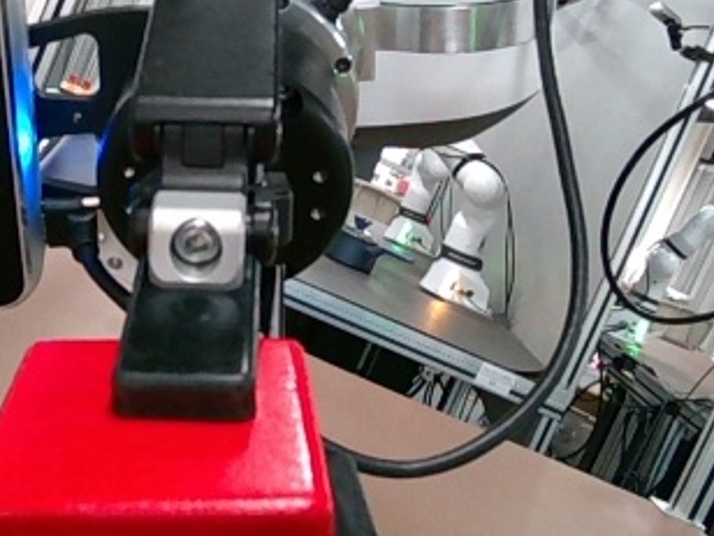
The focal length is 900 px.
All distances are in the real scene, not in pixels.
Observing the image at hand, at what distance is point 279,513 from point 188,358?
0.03m

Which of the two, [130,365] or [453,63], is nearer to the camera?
[130,365]

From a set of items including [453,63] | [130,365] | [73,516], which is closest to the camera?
[73,516]

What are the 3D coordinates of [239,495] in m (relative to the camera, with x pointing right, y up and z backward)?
(-0.016, -0.029, -0.120)

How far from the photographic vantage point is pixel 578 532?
1.33 metres

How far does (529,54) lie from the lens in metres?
0.39

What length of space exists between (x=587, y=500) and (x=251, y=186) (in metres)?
1.46

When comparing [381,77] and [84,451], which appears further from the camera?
[381,77]

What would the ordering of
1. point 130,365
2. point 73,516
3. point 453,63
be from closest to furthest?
point 73,516 < point 130,365 < point 453,63

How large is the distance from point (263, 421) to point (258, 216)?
0.124 feet

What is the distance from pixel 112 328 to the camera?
3.829 ft

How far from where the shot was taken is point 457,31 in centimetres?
37.2

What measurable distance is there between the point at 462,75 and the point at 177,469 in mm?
288

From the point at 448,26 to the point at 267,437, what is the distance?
10.75 inches

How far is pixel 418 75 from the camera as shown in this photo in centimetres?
37.9

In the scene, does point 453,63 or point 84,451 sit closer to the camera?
point 84,451

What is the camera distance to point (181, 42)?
17.6cm

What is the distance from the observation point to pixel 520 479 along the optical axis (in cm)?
145.8

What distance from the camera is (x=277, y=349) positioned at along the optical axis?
0.16 m

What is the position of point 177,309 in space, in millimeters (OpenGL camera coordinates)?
(-29, -7, -143)

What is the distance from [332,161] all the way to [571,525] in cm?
118.6

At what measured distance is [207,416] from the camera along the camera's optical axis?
0.13m

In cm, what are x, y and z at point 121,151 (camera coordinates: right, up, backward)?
(-5.7, 2.8, -21.1)
